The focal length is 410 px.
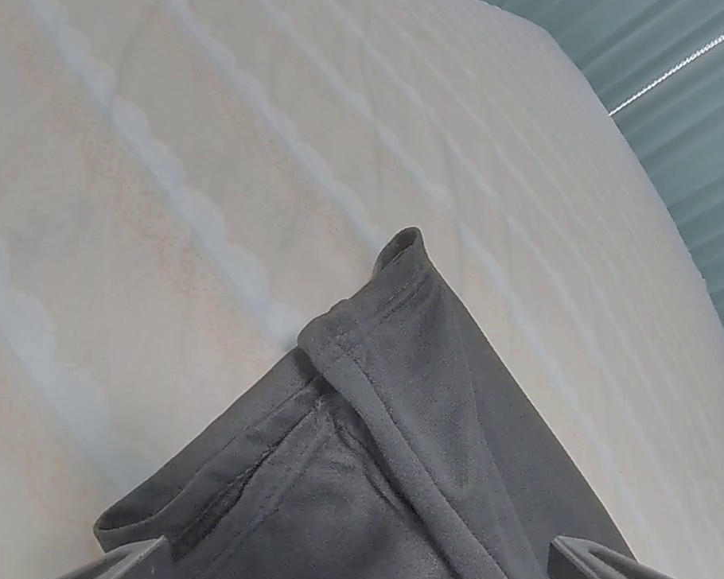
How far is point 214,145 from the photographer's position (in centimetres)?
17.9

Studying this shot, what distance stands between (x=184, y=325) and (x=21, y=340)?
54 millimetres

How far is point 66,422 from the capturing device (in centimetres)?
10.3

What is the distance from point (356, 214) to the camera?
214 mm

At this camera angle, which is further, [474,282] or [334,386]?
[474,282]

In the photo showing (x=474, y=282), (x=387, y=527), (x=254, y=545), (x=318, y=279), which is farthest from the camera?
(x=474, y=282)

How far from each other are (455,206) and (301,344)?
16.9 centimetres

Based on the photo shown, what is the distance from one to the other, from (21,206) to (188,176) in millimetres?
66

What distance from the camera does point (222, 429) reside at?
0.414 ft

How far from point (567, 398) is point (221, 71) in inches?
11.75

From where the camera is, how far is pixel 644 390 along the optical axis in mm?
368

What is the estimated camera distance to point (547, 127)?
528 millimetres

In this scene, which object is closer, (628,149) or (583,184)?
(583,184)

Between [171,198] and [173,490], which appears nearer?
[173,490]

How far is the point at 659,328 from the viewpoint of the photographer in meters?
0.490

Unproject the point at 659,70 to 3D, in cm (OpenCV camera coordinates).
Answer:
(100.8, -78.7, 116.0)

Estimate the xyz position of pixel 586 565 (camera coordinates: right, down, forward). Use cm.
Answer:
(4.7, 5.6, 6.7)

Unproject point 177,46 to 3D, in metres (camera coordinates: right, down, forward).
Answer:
(-0.095, -0.131, 0.194)

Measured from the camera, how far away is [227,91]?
0.656ft

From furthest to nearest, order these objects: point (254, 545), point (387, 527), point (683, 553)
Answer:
point (683, 553)
point (387, 527)
point (254, 545)

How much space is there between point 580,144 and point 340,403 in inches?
25.69

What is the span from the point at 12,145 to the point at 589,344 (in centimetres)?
39.0

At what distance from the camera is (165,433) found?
0.117 metres
